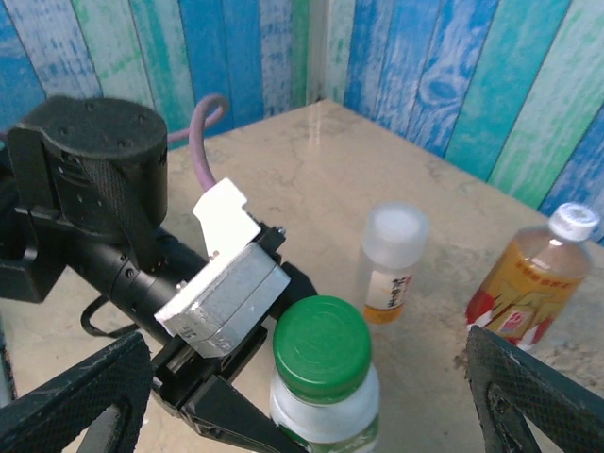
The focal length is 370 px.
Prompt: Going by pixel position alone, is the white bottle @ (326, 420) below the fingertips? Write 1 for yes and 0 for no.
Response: 1

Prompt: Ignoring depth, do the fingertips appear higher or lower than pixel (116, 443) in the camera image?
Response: higher

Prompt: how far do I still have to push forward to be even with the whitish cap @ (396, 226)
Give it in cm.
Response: 23

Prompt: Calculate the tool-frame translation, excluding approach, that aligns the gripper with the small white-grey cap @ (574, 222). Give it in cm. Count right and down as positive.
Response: (22, 6)

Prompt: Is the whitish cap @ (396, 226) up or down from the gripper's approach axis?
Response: down

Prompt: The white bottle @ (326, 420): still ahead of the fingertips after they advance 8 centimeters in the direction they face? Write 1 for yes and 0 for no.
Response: 0

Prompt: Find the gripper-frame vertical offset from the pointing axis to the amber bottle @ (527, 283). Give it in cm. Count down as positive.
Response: 13

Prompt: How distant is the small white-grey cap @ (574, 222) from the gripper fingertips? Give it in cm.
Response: 30

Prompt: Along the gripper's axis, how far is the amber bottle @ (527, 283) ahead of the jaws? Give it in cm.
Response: 20

